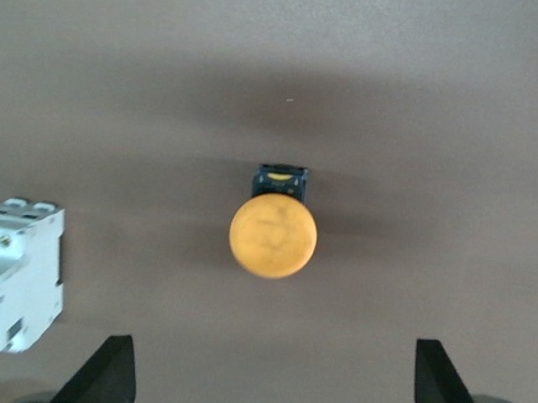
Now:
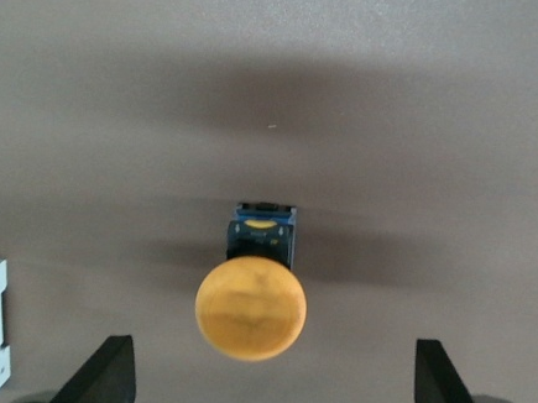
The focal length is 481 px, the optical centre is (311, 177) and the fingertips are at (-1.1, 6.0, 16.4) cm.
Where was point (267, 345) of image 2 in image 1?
[285, 264]
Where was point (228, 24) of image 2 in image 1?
[256, 14]
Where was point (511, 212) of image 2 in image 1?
[487, 177]
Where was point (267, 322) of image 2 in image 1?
[286, 244]
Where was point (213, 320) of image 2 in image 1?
[243, 243]
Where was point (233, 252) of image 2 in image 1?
[258, 194]
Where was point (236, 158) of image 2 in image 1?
[259, 127]
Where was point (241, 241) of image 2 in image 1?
[264, 189]
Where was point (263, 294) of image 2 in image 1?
[283, 222]
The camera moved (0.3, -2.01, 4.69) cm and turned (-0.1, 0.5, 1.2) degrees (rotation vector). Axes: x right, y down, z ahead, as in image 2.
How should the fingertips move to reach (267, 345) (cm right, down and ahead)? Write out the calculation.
Same point in image 1: (285, 264)
Lens distortion: small
Without the rotation = (285, 264) rotated by (0.1, -0.5, -1.2) degrees = (283, 264)
Parallax in y = 264 − 345 = -81 px
Pixels from centre = 264 − 177 = 87 px
Depth = (focal length × move down − pixels from centre × move ahead) / parallax = (481 × (-2.01) − 87 × 4.69) / (-81) = (-966.81 − 408.03) / (-81) = -1374.84 / (-81) = 17.0 cm
Right of the camera = (x − centre x) × depth / focal length = (267 − 311) × 17.0 / 481 = -1.6 cm
Down from the camera = (y − centre y) × depth / focal length = (345 − 177) × 17.0 / 481 = 5.9 cm
From the fingertips = (right, down, depth) − fingertips = (-1.6, 5.9, 17.0) − (-1.1, 6.0, 16.4) = (-0.5, -0.1, 0.6) cm
Between the fingers? maybe
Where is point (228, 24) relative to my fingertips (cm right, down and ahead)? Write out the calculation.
Same point in image 1: (256, 14)
Lens distortion: small, but the shift is too small to rely on once the turn is undone
Depth ≈ 21.4 cm
Right of the camera = (x − centre x) × depth / focal length = (228 − 311) × 21.4 / 481 = -3.7 cm
Down from the camera = (y − centre y) × depth / focal length = (24 − 177) × 21.4 / 481 = -6.8 cm
From the fingertips = (right, down, depth) − fingertips = (-3.7, -6.8, 21.4) − (-1.1, 6.0, 16.4) = (-2.6, -12.8, 5.0) cm
Between the fingers? no
